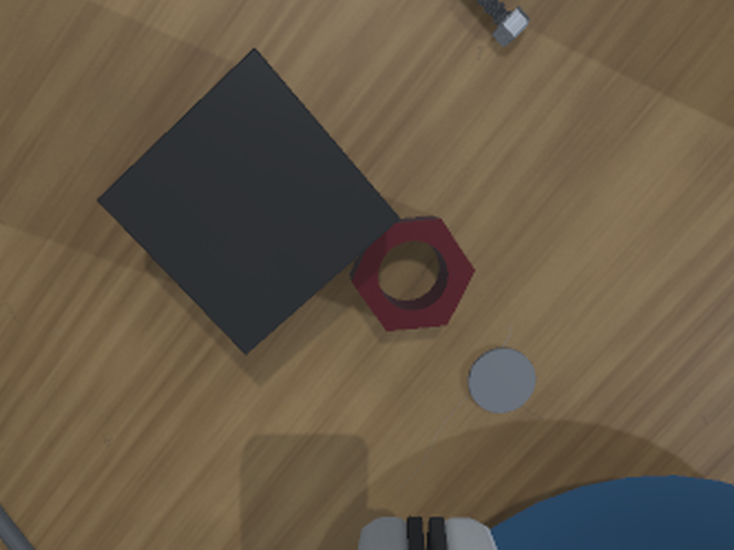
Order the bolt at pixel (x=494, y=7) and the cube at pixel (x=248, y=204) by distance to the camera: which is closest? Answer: the cube
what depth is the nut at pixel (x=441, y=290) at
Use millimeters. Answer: about 203 mm
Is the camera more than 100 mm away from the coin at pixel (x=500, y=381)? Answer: yes
